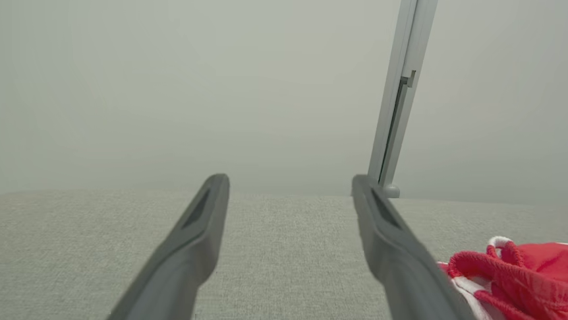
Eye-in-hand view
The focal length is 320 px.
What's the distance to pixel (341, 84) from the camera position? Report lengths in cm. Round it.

65 centimetres

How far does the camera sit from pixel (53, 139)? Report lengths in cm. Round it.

69 centimetres

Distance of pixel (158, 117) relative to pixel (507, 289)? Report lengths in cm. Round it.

64 centimetres

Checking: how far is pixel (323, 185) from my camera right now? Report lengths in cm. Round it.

74 centimetres

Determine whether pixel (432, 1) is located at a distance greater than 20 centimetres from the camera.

yep

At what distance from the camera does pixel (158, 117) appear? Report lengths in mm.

676 millimetres

